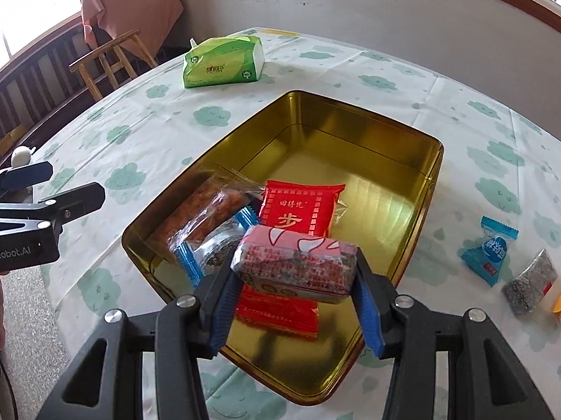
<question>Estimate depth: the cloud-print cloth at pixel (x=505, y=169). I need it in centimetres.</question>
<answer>24.8 cm</answer>
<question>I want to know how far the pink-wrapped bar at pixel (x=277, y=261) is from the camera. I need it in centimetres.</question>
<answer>9.8 cm</answer>
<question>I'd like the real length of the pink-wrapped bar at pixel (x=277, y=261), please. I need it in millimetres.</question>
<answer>49 mm</answer>
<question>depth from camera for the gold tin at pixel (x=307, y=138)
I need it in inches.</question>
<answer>11.4 in</answer>
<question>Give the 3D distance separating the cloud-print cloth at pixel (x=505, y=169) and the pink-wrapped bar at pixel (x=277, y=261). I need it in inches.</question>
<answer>12.8 in</answer>
